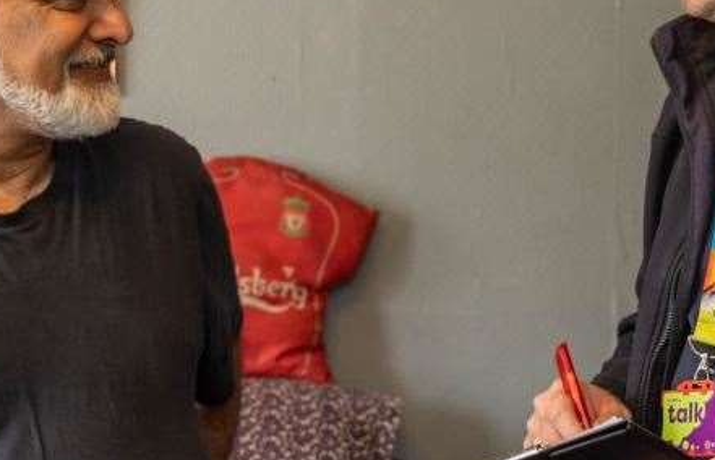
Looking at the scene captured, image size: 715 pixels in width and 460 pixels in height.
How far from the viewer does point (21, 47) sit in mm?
1910

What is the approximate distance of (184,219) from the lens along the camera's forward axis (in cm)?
204

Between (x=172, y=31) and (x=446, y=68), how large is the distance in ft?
1.79

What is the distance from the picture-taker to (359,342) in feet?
11.8

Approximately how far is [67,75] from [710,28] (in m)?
0.71

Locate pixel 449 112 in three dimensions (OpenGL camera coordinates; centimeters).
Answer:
(18, 23, -362)

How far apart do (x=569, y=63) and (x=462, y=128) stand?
256 millimetres

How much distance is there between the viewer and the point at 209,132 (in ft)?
11.5

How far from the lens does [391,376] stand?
3626 millimetres

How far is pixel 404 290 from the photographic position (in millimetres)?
3624

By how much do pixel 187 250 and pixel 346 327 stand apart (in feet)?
5.22

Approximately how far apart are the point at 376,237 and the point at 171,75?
514 mm

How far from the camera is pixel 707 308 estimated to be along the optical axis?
1.87 metres

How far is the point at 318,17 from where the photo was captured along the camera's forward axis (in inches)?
139

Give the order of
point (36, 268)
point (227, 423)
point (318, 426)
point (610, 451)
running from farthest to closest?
point (318, 426), point (227, 423), point (36, 268), point (610, 451)

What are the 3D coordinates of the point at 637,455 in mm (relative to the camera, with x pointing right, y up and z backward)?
(235, -190, -1530)

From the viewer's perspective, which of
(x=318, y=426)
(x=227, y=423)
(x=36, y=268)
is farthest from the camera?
(x=318, y=426)

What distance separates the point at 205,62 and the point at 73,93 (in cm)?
158

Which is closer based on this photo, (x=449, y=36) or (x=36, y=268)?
(x=36, y=268)

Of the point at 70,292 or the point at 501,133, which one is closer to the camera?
the point at 70,292

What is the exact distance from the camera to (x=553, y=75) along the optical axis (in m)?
3.65

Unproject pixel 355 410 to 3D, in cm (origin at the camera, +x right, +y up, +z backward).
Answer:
(0, -34, -340)

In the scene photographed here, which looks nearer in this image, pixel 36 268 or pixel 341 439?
pixel 36 268
